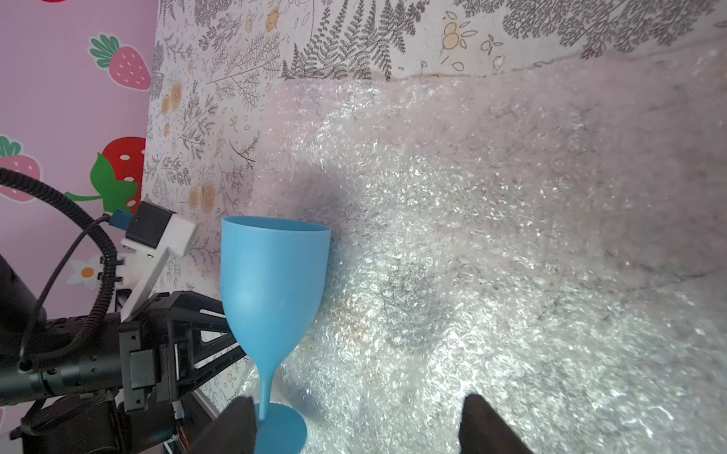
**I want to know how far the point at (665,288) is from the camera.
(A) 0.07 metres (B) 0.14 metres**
(B) 0.14 metres

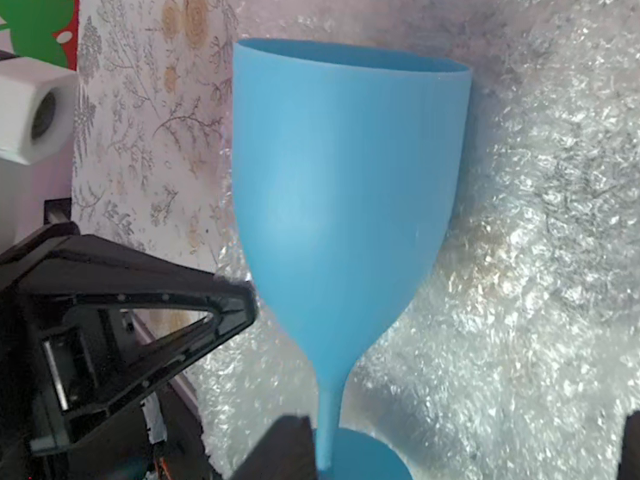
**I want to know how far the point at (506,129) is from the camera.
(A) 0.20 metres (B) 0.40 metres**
(A) 0.20 metres

